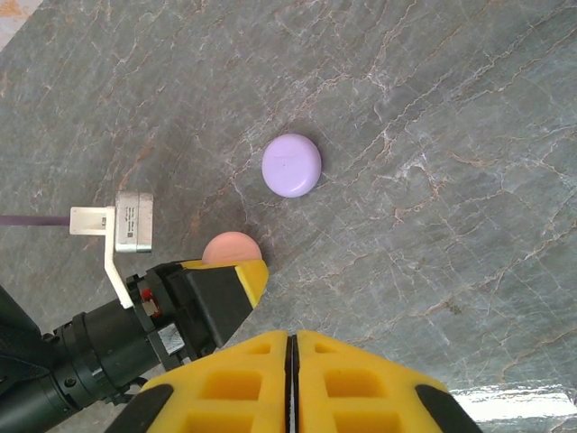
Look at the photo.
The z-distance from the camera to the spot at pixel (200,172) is 34 cm.
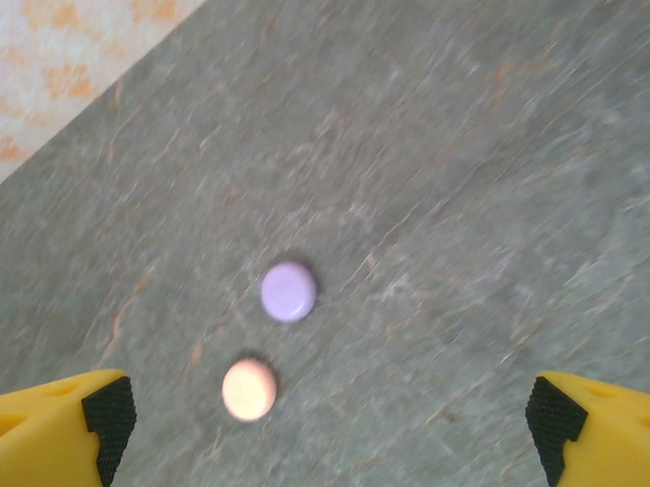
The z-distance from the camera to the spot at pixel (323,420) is 32 cm.
